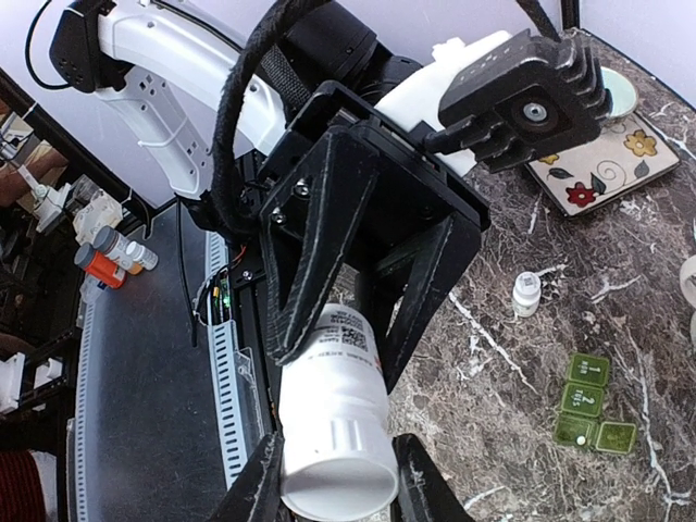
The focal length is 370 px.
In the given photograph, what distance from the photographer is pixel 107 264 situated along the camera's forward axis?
62.8 cm

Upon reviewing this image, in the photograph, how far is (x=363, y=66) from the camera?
0.19 m

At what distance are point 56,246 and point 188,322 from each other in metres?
3.33

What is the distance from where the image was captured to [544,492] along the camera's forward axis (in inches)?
10.50

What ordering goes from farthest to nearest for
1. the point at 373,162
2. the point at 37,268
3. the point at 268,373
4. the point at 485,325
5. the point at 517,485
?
1. the point at 37,268
2. the point at 268,373
3. the point at 485,325
4. the point at 517,485
5. the point at 373,162

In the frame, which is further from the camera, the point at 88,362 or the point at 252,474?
the point at 88,362

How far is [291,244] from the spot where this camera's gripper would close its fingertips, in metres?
0.09

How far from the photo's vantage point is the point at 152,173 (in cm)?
68.7

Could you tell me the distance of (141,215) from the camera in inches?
28.84

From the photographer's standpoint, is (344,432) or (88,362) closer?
(344,432)

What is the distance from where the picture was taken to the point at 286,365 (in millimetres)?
112

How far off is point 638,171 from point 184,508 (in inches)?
28.85

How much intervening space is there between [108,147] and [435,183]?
27.51 inches

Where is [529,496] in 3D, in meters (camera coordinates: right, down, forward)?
(0.180, 0.220, 0.271)

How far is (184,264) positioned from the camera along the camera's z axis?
0.62m

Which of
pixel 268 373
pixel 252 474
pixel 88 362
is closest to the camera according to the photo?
pixel 252 474

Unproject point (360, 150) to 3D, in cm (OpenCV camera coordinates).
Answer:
(0.8, -3.9, 12.8)

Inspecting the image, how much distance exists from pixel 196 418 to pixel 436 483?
0.47 m

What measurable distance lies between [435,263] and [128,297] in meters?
0.68

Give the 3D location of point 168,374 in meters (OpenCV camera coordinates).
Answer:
(-0.259, 0.172, 0.511)

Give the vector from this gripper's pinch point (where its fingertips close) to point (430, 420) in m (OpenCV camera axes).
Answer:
(0.094, 0.109, 0.255)

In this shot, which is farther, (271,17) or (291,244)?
(291,244)

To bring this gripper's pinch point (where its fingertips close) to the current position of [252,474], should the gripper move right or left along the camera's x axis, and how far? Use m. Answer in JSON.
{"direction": "left", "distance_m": 0.019}

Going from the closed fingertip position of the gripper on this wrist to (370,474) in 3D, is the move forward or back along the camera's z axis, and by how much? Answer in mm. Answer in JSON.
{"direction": "back", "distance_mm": 17}

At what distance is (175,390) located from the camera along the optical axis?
1.608 ft

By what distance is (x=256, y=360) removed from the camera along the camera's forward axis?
0.47 metres

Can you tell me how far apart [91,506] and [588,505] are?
0.70 m
